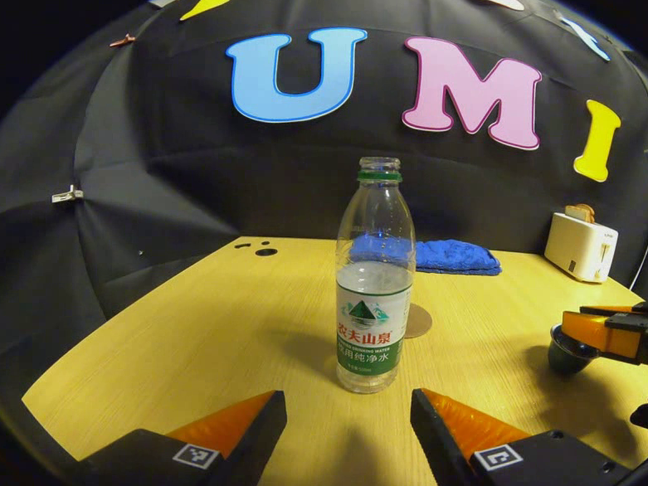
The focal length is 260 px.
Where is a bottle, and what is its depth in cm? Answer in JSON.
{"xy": [374, 239], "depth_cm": 17.4}
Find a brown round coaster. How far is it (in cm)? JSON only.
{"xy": [419, 322], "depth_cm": 35.9}
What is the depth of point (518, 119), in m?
0.43
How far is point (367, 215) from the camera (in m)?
0.17
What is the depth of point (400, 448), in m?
0.18
